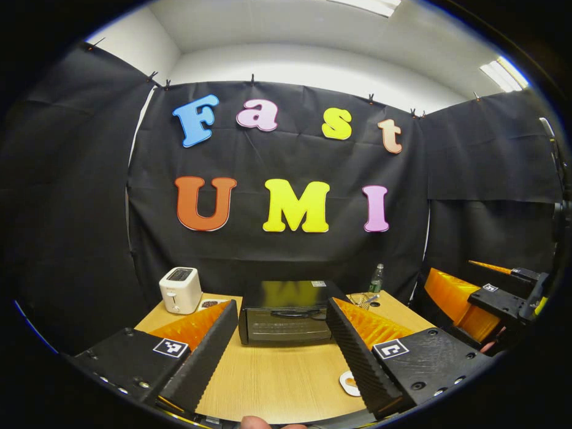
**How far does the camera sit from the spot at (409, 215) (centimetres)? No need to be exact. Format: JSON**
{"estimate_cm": 98}

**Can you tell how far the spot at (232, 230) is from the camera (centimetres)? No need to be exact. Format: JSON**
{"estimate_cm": 89}

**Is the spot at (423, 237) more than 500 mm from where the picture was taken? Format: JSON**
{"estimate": true}

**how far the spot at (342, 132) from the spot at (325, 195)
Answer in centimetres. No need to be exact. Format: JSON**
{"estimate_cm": 42}

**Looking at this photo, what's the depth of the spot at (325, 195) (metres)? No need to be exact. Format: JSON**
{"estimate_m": 0.95}

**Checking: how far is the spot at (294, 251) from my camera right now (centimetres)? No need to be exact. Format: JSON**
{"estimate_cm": 93}

